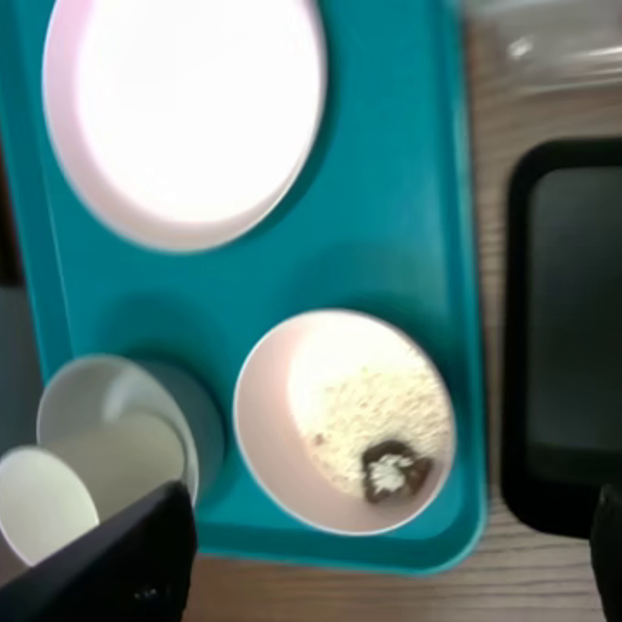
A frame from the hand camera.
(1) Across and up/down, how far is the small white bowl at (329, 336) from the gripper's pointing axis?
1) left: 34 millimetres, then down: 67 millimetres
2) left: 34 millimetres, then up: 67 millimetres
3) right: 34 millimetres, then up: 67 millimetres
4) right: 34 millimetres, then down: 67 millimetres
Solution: 1
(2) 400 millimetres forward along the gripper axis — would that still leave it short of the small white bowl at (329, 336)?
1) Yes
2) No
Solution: 2
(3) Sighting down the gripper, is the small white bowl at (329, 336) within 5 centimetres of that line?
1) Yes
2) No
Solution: 2
